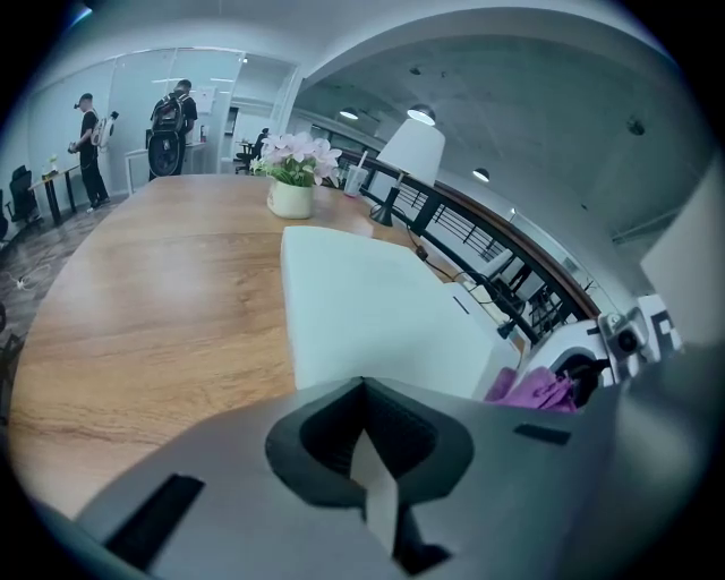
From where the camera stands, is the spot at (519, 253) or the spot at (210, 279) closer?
The spot at (210, 279)
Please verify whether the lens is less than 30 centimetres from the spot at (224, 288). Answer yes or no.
Yes
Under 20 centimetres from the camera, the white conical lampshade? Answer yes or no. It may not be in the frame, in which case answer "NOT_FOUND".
No
